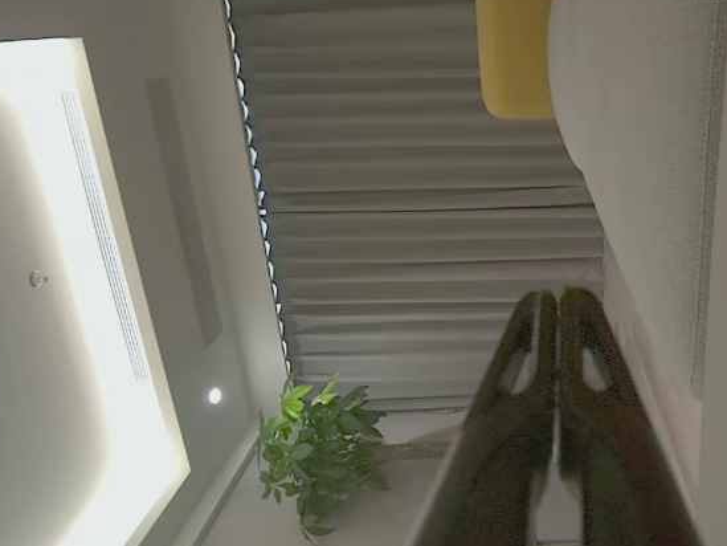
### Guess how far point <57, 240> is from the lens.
I'd estimate 2.99 m.

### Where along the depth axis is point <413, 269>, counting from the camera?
The camera is 4.05 m from point <413, 269>.

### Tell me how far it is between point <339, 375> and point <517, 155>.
That's roughly 1.84 m.

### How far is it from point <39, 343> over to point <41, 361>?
0.07 m

